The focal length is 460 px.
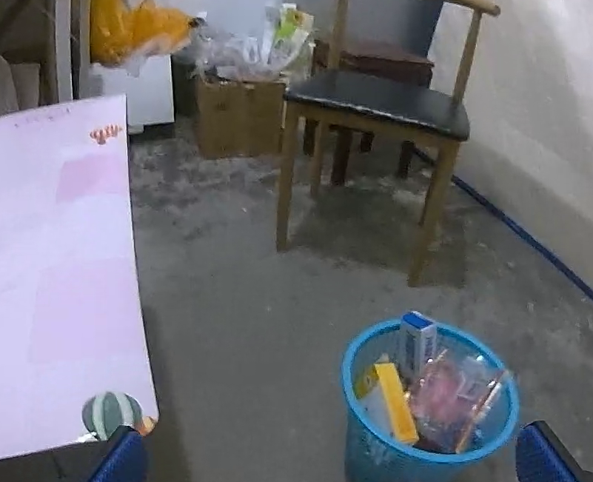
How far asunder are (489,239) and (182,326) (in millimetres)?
496

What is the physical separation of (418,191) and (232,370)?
0.52m

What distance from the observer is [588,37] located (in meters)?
0.57

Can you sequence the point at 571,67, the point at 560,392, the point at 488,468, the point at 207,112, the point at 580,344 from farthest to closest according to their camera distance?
1. the point at 207,112
2. the point at 571,67
3. the point at 580,344
4. the point at 560,392
5. the point at 488,468

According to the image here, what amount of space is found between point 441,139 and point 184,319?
1.177 ft

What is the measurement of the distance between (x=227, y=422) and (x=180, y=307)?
0.17m

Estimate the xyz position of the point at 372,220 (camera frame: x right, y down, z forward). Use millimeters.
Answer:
(119, -34, 717)

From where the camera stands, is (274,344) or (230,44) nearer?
(274,344)

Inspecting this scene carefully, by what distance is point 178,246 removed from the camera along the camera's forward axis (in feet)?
2.00

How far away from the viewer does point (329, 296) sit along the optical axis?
55.4 centimetres

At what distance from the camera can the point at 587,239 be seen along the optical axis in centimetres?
62.3

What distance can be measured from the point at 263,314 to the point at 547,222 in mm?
511

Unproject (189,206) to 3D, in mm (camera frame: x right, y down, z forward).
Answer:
(-167, -55, 700)

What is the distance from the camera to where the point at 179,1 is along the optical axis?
1140 millimetres

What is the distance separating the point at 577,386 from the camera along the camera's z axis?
0.44m

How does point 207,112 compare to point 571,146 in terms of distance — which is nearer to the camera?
point 571,146

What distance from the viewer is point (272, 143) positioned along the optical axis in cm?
90.7

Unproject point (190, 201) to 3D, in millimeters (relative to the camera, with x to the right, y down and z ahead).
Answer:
(-168, -65, 715)

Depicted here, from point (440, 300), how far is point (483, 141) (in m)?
0.42

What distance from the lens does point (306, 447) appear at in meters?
0.38

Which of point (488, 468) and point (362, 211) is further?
point (362, 211)

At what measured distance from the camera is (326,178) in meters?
0.82

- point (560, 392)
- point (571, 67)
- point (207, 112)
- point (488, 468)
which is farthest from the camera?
point (207, 112)
